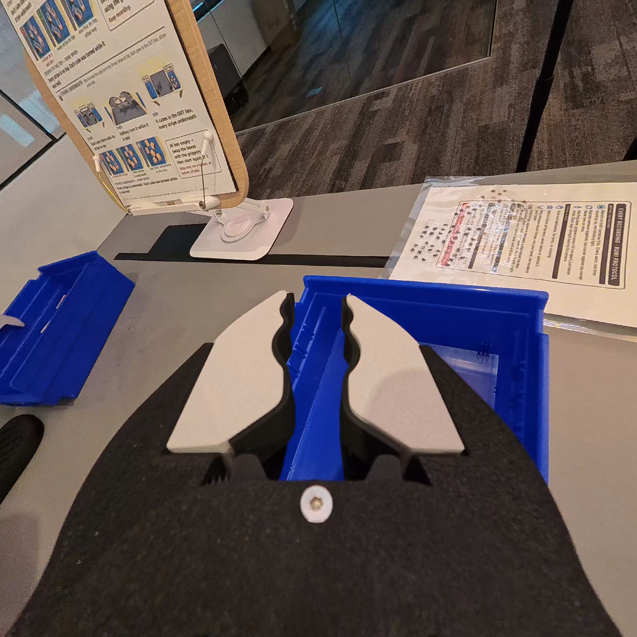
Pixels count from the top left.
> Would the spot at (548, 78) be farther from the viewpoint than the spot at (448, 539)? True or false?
true
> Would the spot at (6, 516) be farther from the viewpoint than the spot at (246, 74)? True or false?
false
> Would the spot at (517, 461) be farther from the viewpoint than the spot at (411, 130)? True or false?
false
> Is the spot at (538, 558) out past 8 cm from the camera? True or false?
false
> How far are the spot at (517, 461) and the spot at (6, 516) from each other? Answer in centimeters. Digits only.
69.9
